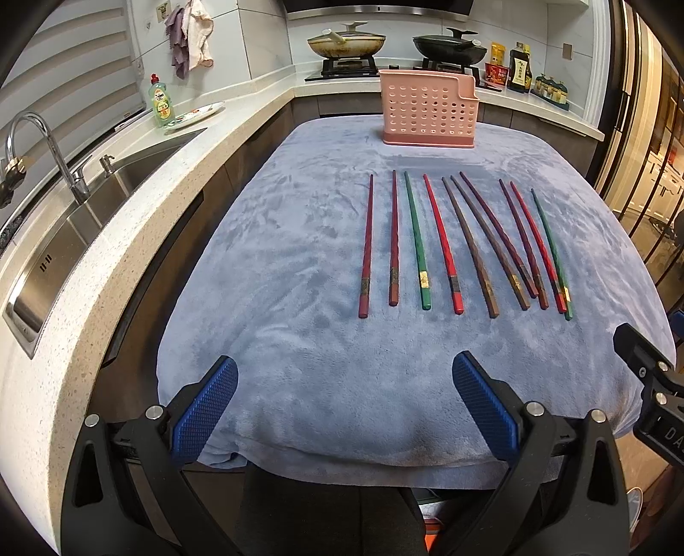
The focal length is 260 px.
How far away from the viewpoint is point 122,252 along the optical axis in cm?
21.3

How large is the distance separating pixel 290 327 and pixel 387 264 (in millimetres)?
112

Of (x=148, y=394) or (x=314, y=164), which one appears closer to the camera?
(x=148, y=394)

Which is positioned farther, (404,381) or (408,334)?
(408,334)

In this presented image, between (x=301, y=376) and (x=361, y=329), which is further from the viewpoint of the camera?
(x=361, y=329)

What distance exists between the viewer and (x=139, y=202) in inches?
10.93

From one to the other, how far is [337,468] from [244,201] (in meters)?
0.359

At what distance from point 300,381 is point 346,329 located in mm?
58

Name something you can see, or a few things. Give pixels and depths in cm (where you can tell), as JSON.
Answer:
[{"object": "sink", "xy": [86, 205]}, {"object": "green dish soap bottle", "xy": [160, 101], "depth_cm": 60.9}]

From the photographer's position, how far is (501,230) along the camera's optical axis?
0.271 metres

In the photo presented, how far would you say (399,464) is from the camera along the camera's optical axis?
0.498 ft

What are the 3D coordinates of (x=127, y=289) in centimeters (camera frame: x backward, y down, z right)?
(-21.7, 1.3, -23.7)

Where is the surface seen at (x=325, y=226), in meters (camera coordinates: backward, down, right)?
(-0.306, -0.060, -0.021)

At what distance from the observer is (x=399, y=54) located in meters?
0.963

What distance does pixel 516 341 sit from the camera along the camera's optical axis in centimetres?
18.9

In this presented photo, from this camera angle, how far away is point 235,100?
2.245 feet

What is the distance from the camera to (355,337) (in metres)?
0.214

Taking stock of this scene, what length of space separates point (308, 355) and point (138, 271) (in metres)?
0.221
